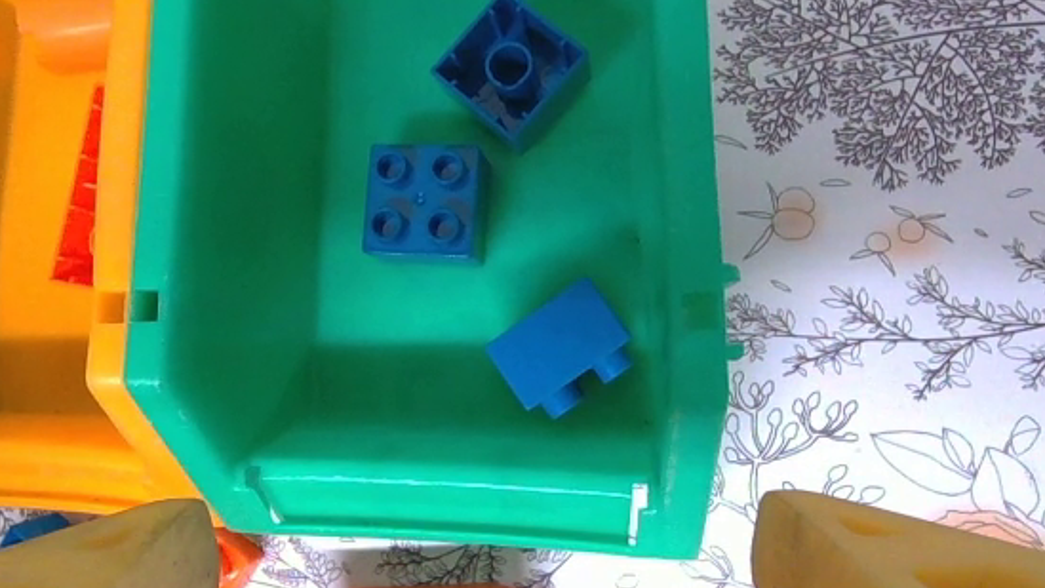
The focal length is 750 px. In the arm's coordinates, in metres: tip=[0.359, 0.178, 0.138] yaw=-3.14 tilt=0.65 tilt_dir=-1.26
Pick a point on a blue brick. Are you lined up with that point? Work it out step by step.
Blue brick: pixel (514, 67)
Where the gripper would land if lowered vertically: (558, 461)
Error right in the image ~ -0.012 m
Error up in the image ~ 0.107 m
Image right, in the arm's axes = (cos(yaw), sin(yaw)) = (cos(-3.14), sin(-3.14)) = (-1.000, -0.002)
Image up, in the arm's axes = (-sin(yaw), cos(yaw)) = (0.002, -1.000)
Move = error right * image right + error up * image up = -0.012 * (-1.000, -0.002) + 0.107 * (0.002, -1.000) = (0.012, -0.107) m
Target = tip + move = (0.359, 0.178) + (0.012, -0.107) = (0.371, 0.071) m
Distance to move = sqrt(0.012**2 + (-0.107)**2) = 0.108 m
Lined up (within 0.02 m)? 0.108 >= 0.02, so no
